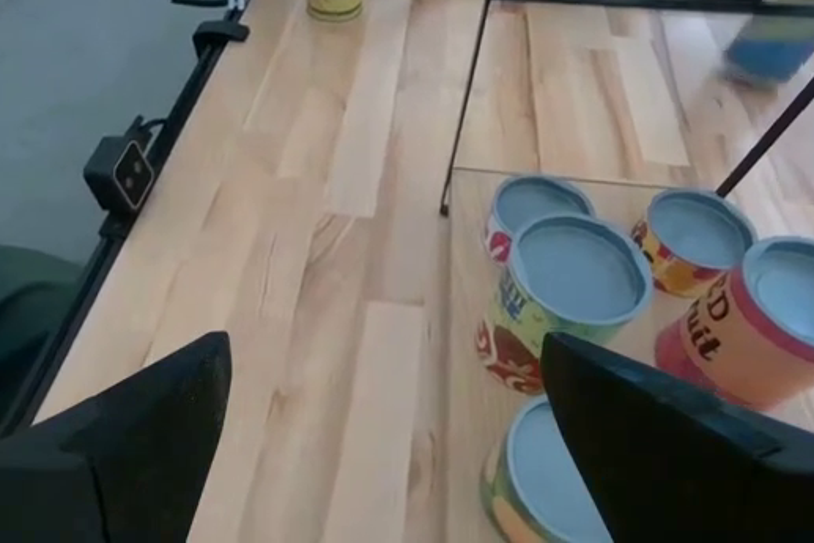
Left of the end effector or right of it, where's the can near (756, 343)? right
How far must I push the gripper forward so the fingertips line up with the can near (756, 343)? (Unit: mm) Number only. 107
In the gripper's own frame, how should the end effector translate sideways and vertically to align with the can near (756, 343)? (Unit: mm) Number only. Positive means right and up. [176, -59]
